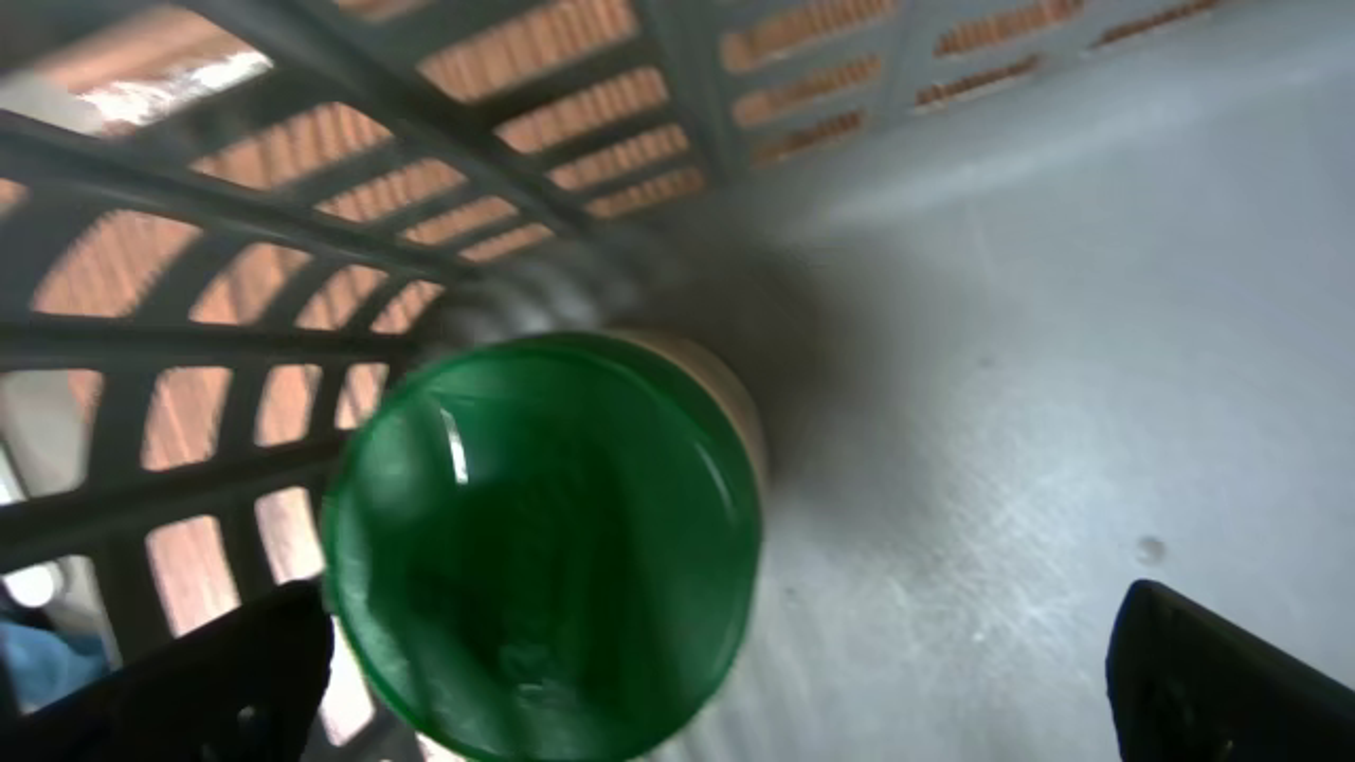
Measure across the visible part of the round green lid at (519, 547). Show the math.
True size ≈ 6.6 cm
Edges: (324, 547), (756, 547)
Size in the image = 756 − 324 = 432 px
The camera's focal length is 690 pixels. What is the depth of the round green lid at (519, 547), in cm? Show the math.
Distance = focal length × true size ÷ size in the image = 690 × 6.6 ÷ 432 = 10.5 cm
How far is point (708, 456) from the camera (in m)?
0.096
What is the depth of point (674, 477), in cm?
9.7
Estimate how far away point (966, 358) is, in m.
0.170
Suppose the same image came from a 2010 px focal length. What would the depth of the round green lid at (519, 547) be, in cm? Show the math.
Distance = focal length × true size ÷ size in the image = 2010 × 6.6 ÷ 432 = 30.7 cm
